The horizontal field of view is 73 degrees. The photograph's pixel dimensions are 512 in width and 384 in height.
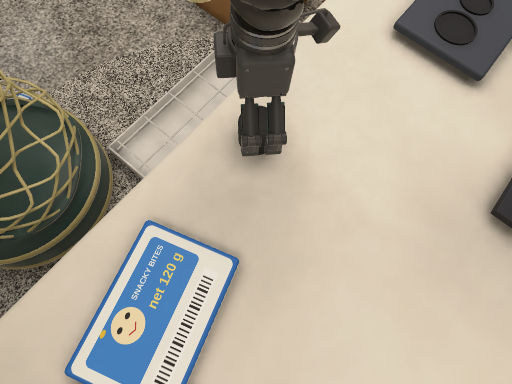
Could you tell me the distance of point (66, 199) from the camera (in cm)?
102.6

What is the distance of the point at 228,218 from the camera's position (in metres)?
0.521

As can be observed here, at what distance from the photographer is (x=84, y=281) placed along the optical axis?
19.06 inches

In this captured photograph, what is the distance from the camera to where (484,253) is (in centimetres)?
51.9

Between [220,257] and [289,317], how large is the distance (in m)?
0.126

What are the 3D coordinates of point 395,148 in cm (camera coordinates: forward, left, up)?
(57.0, -22.8, 7.1)

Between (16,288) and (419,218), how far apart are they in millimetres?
1248

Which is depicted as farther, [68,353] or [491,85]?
[491,85]

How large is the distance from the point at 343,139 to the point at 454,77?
246 mm

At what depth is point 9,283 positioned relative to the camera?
1.160 meters

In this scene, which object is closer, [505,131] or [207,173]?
[207,173]

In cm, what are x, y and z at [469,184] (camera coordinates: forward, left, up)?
(55.5, -34.0, 1.2)

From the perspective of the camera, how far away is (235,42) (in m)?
0.329

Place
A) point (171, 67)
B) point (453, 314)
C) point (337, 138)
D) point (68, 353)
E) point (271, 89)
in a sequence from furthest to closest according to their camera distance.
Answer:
point (171, 67), point (337, 138), point (453, 314), point (68, 353), point (271, 89)

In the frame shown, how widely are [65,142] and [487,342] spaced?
42.18 inches

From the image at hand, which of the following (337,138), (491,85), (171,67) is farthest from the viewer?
(171,67)

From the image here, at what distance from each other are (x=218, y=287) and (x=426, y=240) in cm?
31.6

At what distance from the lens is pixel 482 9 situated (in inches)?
25.15

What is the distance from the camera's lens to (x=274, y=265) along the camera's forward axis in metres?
0.501

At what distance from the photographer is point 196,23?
5.065 feet

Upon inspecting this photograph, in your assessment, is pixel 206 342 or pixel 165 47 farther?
pixel 165 47

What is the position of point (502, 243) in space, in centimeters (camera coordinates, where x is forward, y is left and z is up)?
(52.5, -37.2, -7.8)

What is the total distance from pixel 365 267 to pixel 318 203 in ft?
0.378
